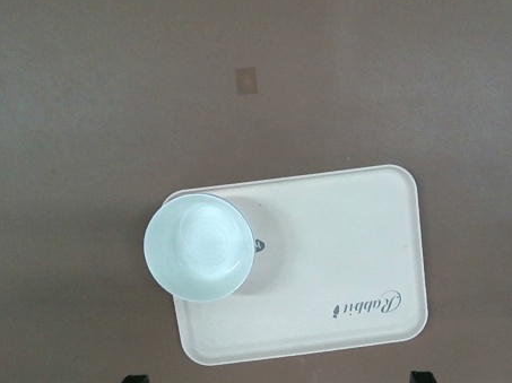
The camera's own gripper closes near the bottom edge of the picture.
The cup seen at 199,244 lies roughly 14.5 in from the fingertips.
